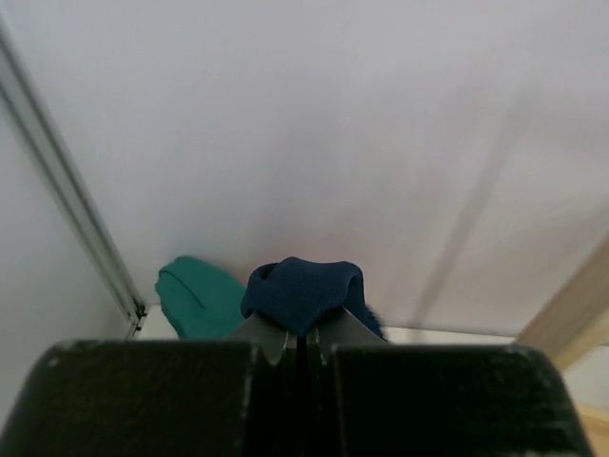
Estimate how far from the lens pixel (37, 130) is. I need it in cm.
By my estimate, pixel (37, 130) is 42.0 cm from the camera.
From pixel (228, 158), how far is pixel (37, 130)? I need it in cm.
The 3D distance between pixel (228, 158) and pixel (37, 130) comes to 21.9 cm.
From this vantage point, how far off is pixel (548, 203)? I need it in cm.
Along the camera's viewing axis, pixel (548, 203) is 44.3 cm out.
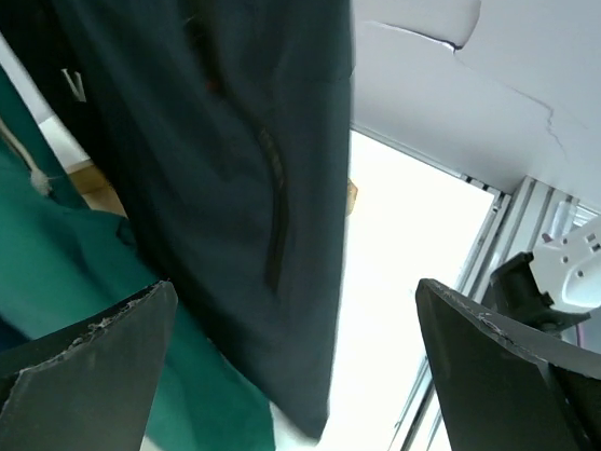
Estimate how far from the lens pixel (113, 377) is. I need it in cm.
By my estimate, pixel (113, 377) is 10.0 cm from the camera.
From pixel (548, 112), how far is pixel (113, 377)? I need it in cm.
The 3D distance between pixel (548, 112) and pixel (113, 377) comes to 67.6 cm.
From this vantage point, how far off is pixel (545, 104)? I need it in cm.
Along the camera's viewing axis, pixel (545, 104) is 60.1 cm out.
